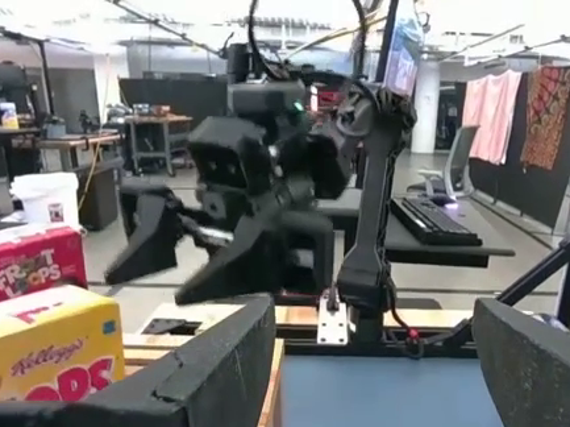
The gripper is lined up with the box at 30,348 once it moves 15.0cm left and 5.6cm down.
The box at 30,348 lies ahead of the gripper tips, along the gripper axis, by 6.7cm.
